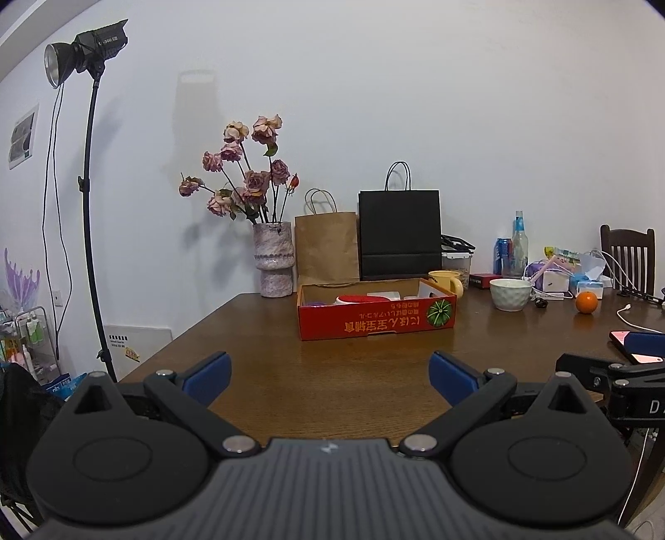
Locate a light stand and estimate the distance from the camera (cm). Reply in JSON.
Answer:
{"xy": [87, 208], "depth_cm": 74.6}

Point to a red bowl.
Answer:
(355, 300)

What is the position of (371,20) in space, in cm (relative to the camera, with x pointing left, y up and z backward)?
(-15.6, 99.9, -89.4)

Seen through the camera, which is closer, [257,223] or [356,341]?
[356,341]

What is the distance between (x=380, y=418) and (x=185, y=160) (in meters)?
1.118

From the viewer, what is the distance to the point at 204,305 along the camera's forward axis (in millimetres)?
1129

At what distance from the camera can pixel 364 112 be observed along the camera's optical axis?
38.25 inches

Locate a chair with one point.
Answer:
(628, 258)

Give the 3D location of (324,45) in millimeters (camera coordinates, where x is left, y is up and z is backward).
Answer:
(26, 869, -928)

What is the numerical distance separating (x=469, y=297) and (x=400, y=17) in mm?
1094

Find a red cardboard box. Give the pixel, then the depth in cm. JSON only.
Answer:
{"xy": [376, 322], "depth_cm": 60.0}

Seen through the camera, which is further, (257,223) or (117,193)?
(117,193)

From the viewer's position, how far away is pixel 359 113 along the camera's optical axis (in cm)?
97.3

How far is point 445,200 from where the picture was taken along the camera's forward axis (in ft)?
3.305

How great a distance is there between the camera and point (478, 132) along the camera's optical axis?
0.952 meters

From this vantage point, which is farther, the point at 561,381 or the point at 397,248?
the point at 397,248

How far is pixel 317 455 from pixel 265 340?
1.881 feet

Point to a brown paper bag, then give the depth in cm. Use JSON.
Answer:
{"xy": [326, 249], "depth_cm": 99.6}

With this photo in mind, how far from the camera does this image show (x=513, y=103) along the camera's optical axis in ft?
3.002

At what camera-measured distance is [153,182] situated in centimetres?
105.8

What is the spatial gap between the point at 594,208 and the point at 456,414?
145.0 cm

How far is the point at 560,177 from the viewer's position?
949 millimetres

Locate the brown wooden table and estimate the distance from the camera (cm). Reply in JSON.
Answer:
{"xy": [333, 374], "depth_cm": 45.2}
